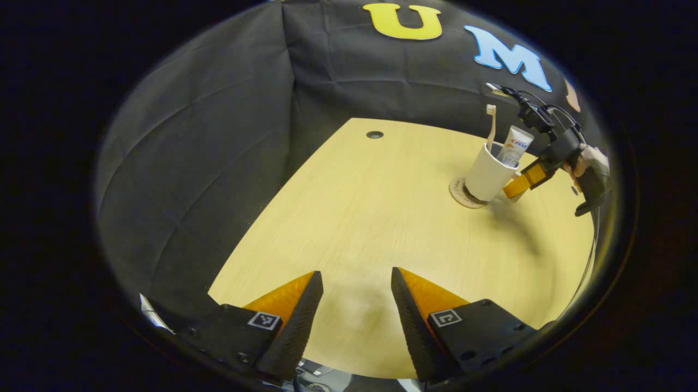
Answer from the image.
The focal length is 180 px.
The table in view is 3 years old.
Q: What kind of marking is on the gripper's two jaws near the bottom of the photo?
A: Black-and-white square markers
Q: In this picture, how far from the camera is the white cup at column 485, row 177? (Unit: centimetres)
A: Approximately 25.3 centimeters
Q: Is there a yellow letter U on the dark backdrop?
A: Yes, there is.
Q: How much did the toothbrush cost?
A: The photo doesn't show what the toothbrush cost, so I can't tell.
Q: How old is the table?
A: 3 years old
